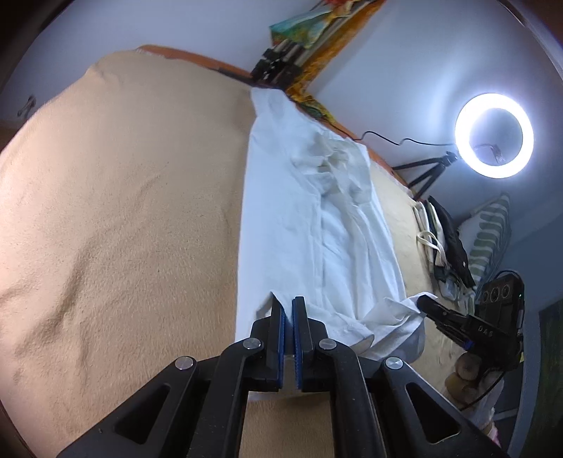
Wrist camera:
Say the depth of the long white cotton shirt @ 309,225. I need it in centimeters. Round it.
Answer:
Roughly 23 cm.
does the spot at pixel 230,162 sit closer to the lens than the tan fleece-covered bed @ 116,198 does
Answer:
no
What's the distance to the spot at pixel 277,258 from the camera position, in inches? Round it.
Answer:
It's 7 in away.
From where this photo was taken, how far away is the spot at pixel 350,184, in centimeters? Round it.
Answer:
Maybe 28 cm.
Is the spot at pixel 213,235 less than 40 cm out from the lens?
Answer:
yes
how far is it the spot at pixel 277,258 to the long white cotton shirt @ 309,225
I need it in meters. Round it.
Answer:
Roughly 0.06 m.
